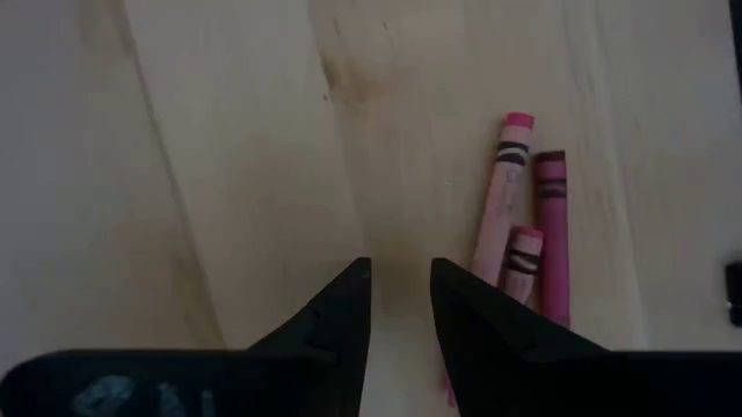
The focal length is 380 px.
If you were moving the pink crayon at [518, 121] instead, would you move it left or right, as the camera sees it, to put it dead centre? Answer: left
Would panning the wrist camera slightly left bring the pink crayon at [518, 121] nearer the image centre? Answer: no
